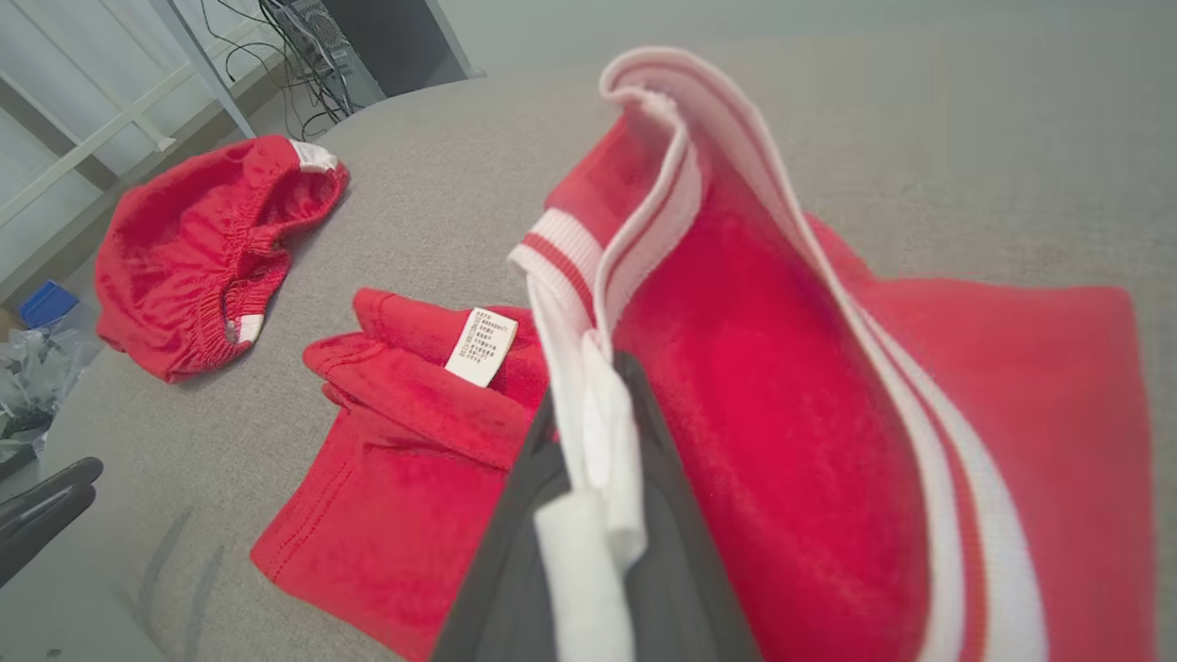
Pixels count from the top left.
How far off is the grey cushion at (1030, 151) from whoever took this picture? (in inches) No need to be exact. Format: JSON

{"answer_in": 8}

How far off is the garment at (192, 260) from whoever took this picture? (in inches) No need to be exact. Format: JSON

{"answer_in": 15}

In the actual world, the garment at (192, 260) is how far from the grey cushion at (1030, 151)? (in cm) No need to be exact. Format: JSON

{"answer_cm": 50}

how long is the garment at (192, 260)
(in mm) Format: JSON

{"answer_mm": 189}

